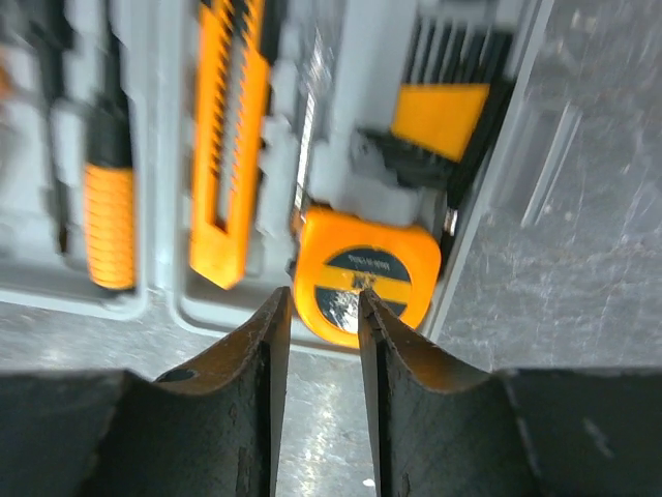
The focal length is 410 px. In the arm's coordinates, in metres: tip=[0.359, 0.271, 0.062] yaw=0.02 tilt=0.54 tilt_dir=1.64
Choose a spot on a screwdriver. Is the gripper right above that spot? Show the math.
Screwdriver: at (109, 168)
Spot straight below the gripper: (325, 276)
Offset right in the image ≈ -0.084 m
Offset up in the image ≈ 0.045 m
Image right, in the arm's axes = (cos(yaw), sin(yaw)) = (cos(0.02), sin(0.02)) = (1.000, 0.020)
Image up, in the arm's axes = (-sin(yaw), cos(yaw)) = (-0.020, 1.000)
Move = offset right × image right + offset up × image up = -0.084 × (1.000, 0.020) + 0.045 × (-0.020, 1.000) = (-0.085, 0.043) m
Target = tip + move = (0.359, 0.271) + (-0.085, 0.043) = (0.274, 0.314) m
Distance to move = √((-0.085)² + 0.043²) = 0.095 m
Lined up (within 0.02 m)? 0.095 ≥ 0.02, so no
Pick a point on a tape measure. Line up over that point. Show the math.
Tape measure: at (350, 254)
Spot straight below the gripper: (325, 276)
Offset right in the image ≈ 0.010 m
Offset up in the image ≈ 0.010 m
Image right, in the arm's axes = (cos(yaw), sin(yaw)) = (cos(0.02), sin(0.02)) = (1.000, 0.020)
Image up, in the arm's axes = (-sin(yaw), cos(yaw)) = (-0.020, 1.000)
Move = offset right × image right + offset up × image up = 0.010 × (1.000, 0.020) + 0.010 × (-0.020, 1.000) = (0.010, 0.010) m
Target = tip + move = (0.359, 0.271) + (0.010, 0.010) = (0.369, 0.281) m
Distance to move = √(0.010² + 0.010²) = 0.014 m
Lined up already (within 0.02 m)? 0.014 < 0.02, so yes
